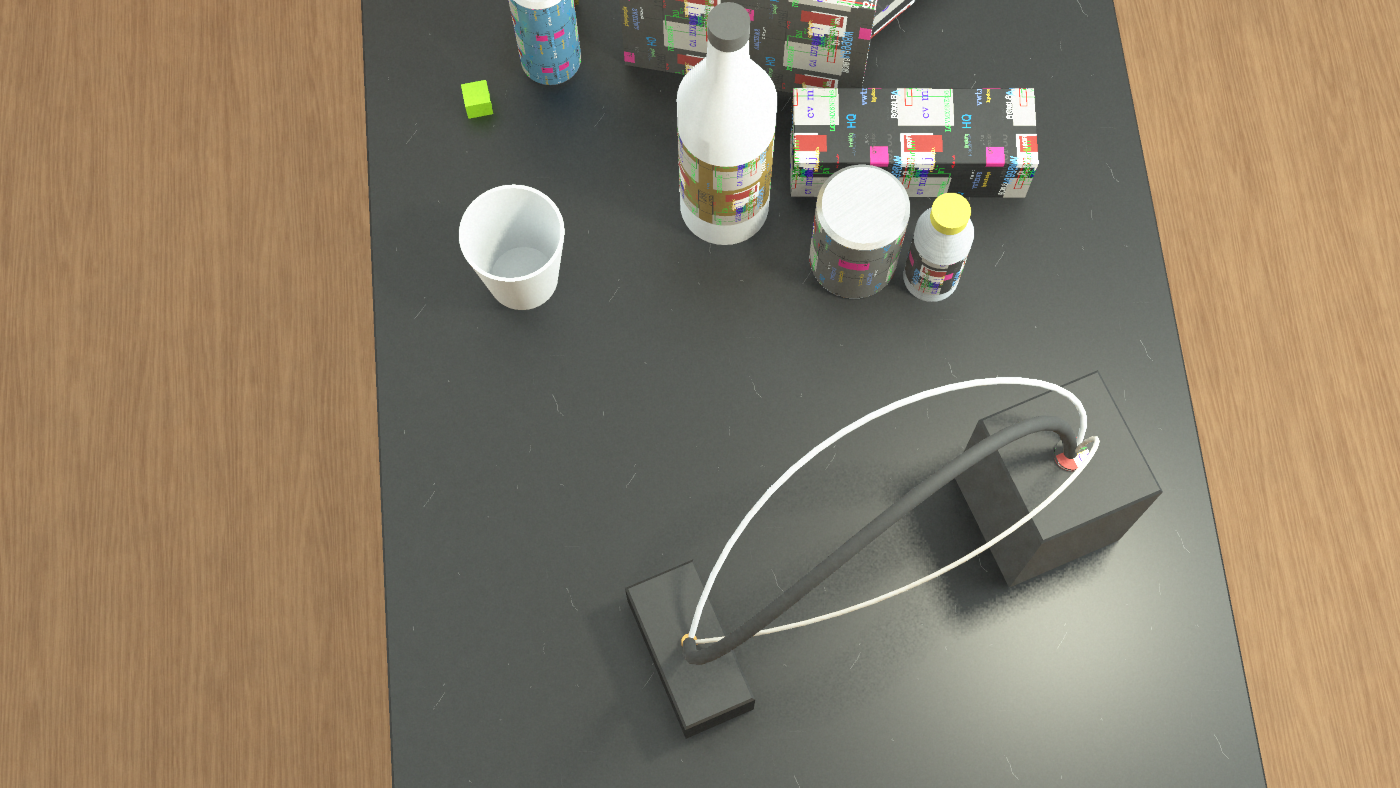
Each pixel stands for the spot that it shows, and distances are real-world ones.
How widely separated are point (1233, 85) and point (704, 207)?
1107 mm

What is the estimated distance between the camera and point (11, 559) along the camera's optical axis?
2.084 meters

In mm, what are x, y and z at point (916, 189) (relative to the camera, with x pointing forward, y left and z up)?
(1503, -184, 173)

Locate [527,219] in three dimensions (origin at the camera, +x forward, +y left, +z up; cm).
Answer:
(146.0, 14.2, 14.4)

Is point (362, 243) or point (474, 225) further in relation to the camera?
point (362, 243)

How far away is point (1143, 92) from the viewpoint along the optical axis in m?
2.276

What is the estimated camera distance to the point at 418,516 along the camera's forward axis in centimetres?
142.9

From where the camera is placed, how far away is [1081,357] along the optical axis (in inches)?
57.91

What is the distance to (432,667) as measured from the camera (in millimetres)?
1390

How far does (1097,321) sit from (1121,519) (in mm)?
222

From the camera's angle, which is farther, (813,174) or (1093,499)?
(813,174)

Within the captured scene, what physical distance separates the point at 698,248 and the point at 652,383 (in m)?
0.127

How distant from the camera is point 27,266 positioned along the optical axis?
220.4cm

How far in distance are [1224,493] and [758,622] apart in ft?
3.587

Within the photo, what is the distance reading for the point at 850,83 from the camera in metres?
1.515

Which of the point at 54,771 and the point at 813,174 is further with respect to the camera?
the point at 54,771

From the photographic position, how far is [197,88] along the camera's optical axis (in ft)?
7.490
